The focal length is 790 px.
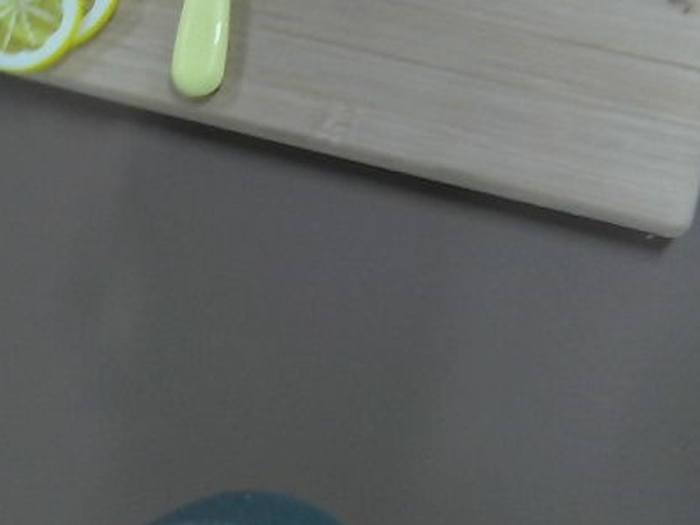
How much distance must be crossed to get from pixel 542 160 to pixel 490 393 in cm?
9.6

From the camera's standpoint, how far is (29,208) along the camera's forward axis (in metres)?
0.351

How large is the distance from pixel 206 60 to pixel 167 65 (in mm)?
21

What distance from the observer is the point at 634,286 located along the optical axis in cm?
31.8

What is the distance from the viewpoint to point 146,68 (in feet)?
1.097

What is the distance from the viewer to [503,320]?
0.323 metres

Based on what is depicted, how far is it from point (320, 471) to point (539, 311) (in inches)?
4.40

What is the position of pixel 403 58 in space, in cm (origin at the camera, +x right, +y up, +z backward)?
(2.2, 8.3, -32.3)

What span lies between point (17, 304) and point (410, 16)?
0.211 m

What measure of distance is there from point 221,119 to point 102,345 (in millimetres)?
111

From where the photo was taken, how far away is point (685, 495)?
308 millimetres

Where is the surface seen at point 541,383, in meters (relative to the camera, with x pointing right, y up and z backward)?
(0.077, -0.049, -0.318)

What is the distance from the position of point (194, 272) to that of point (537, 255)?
0.145m

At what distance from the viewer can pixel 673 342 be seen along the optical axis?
31.4cm

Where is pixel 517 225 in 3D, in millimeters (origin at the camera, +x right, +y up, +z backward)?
(69, 15, -327)

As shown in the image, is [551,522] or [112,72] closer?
[551,522]

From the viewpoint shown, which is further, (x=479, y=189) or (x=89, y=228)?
(x=89, y=228)

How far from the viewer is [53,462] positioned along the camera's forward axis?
0.336 metres

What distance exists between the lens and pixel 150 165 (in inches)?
13.68

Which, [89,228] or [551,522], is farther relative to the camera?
[89,228]

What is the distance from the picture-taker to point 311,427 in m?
0.326
